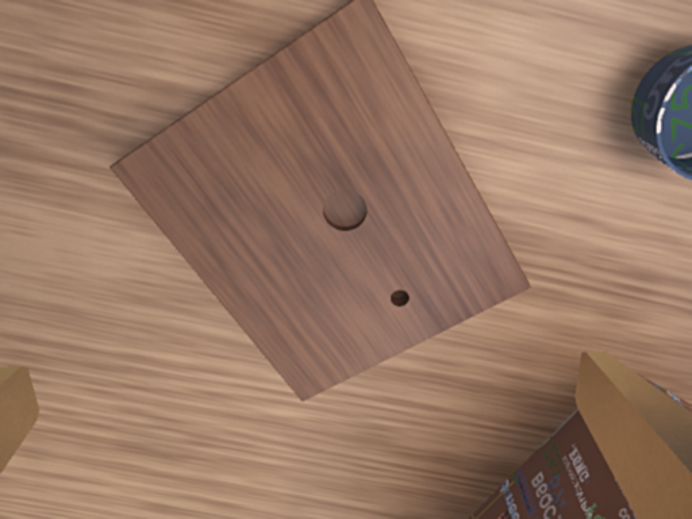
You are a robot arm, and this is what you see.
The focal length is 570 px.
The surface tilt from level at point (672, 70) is 87°.
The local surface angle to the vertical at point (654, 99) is 3°.
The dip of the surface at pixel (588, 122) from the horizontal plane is 0°.
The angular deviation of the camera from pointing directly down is 25°.
